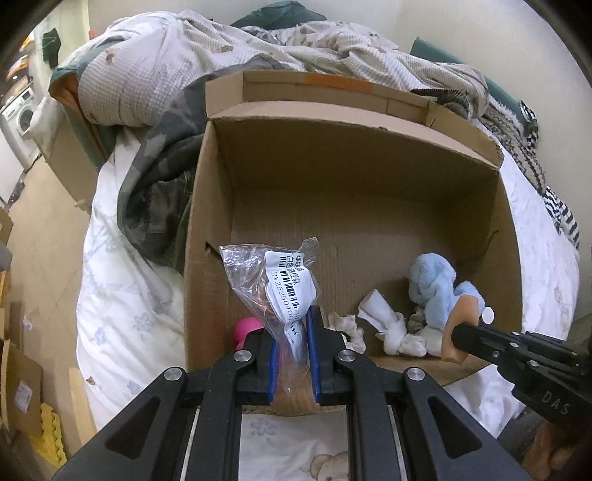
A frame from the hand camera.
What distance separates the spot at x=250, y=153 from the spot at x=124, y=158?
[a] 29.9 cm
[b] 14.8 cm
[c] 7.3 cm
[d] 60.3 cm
[a]
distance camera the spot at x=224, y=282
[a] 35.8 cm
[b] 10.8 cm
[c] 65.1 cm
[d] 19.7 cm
[d]
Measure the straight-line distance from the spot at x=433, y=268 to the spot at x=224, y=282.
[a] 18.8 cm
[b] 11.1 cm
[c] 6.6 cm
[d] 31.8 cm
[a]
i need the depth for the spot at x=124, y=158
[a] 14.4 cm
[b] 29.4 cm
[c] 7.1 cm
[b]
